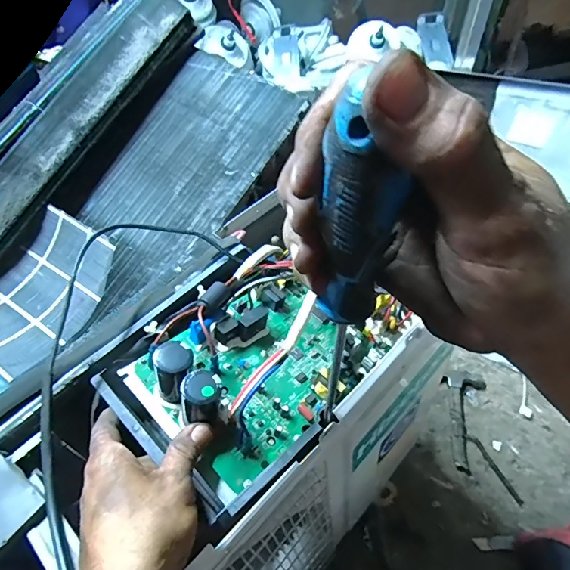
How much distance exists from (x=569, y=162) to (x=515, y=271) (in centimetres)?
122.5

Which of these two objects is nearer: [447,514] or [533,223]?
[533,223]

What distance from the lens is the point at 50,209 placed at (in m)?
0.650

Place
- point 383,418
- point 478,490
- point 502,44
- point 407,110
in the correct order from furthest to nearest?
point 502,44
point 478,490
point 383,418
point 407,110

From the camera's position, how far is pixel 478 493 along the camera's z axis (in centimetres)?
77.8

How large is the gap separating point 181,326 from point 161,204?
33.5 cm

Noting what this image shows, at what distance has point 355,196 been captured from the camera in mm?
147

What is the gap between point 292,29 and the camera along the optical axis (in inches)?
49.61

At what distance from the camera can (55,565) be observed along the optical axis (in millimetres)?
265

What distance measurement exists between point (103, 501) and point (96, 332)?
0.191m

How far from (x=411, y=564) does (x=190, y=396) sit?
2.072 feet

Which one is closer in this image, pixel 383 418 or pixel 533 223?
pixel 533 223

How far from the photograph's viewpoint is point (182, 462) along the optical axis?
0.284m

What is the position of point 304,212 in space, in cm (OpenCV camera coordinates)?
(0.7, -2.9, 17.1)

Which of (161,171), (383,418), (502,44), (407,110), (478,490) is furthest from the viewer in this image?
(502,44)

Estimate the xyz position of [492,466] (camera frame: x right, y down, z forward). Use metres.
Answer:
(0.392, 0.346, 0.801)

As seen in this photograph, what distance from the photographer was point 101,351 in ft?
1.212

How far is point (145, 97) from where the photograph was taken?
74.0 centimetres

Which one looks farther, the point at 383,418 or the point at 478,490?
the point at 478,490

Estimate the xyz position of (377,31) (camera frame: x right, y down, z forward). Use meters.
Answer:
(0.235, -0.649, 1.147)

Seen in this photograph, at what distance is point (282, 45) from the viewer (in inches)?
49.84

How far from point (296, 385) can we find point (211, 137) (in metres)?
0.494

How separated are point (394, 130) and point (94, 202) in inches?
26.80
